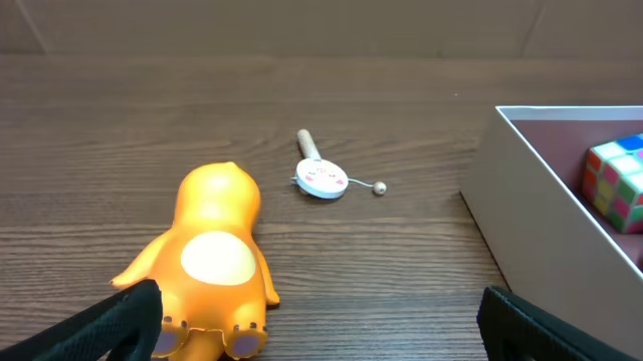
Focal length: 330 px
Query: Relative to the wooden handle at [304, 138], is the gripper positioned on the left or the right in this image?
Result: right
Query: If the wooden handle at [304, 138] were picked up and set down at the small pastel puzzle cube at [613, 176], which way would it have moved across the image: left or right?
Result: right
Query: Can you say whether the orange toy at [204, 261] must move left to come in line with the gripper, which is not moving?
Result: no
Query: In comparison to the orange toy at [204, 261], how is the small pastel puzzle cube at [613, 176] placed relative to the camera: closer or farther?
Result: farther
Query: If the wooden handle at [304, 138] stays put, does the orange toy at [204, 261] need a nudge closer to the camera or farther from the camera to meet it?
Result: farther
